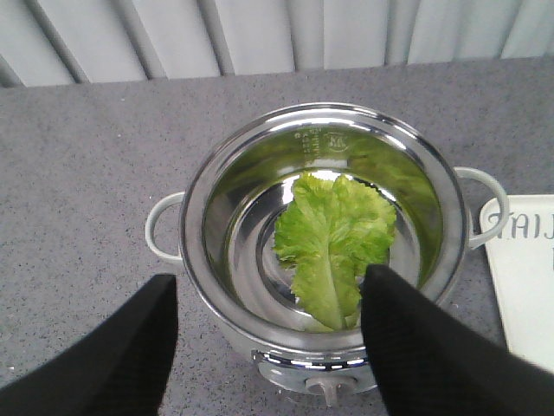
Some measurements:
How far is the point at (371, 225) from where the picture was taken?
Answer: Roughly 40 centimetres
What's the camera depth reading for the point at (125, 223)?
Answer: Roughly 55 centimetres
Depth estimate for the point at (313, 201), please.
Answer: Roughly 43 centimetres
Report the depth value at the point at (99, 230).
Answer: Roughly 55 centimetres
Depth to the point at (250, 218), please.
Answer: Roughly 45 centimetres
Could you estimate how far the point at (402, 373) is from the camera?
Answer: Roughly 9 centimetres
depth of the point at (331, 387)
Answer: Roughly 31 centimetres
